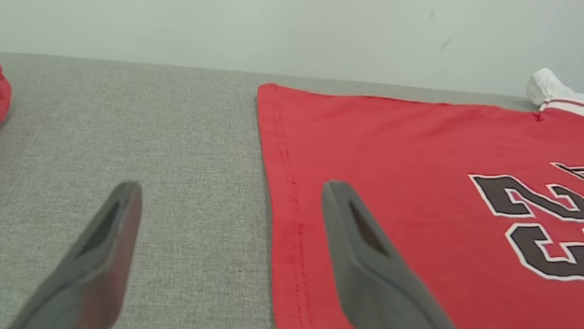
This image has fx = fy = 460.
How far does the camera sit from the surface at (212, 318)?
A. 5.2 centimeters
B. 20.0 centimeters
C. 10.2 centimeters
B
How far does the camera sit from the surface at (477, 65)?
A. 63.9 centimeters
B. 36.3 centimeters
A
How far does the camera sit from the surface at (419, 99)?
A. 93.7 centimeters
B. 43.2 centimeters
B
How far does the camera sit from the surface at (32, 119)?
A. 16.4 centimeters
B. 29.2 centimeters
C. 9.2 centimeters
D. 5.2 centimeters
B
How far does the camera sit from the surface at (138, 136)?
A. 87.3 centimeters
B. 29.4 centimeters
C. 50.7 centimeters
B
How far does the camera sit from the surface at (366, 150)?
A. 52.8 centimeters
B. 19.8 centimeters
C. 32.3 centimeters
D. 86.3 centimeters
C
